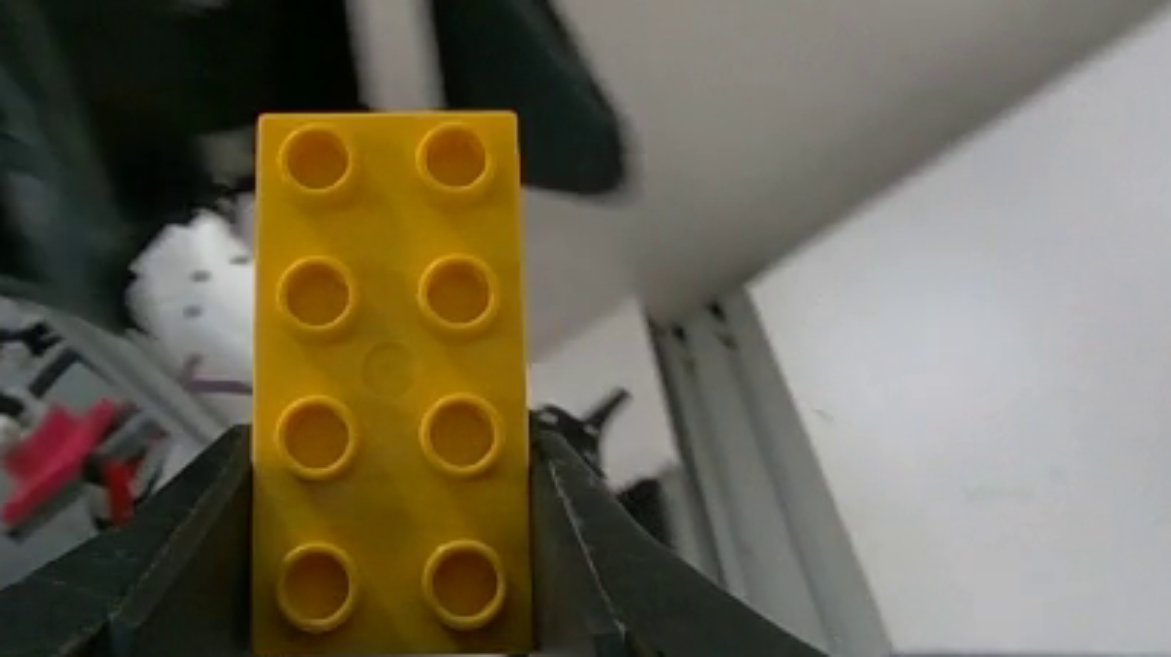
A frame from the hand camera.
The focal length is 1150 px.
Q: Depth of the yellow brick from the viewer (centimeters)?
A: 12.5
Q: check: width of the yellow brick < 1.3 cm? Return a boolean.
A: False
Q: What is the longest dimension of the yellow brick (centimeters)?
A: 6.2
